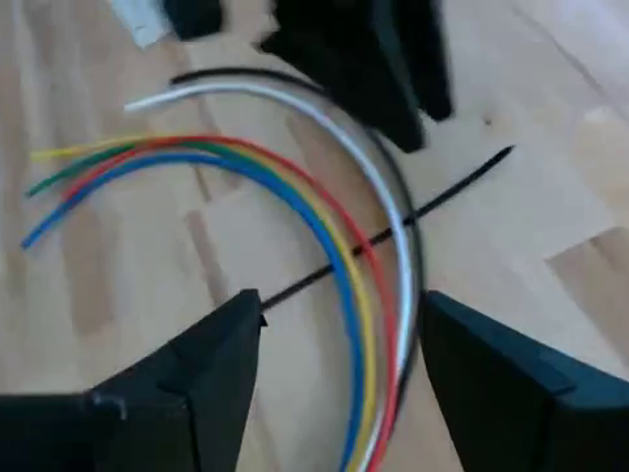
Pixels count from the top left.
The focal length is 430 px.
[request] quick q: pixel <176, 150> farther from cam than pixel <292, 382>? Reply YES or NO.
[reply] YES.
[request] Give the depth of pixel <144, 261> relative to the camera. (Unit: m)
[reply] 0.273
[request] Give me the difference in range between pixel <28, 163> and pixel <568, 87>, the first being farther. (Unit: m)
[reply] 0.064
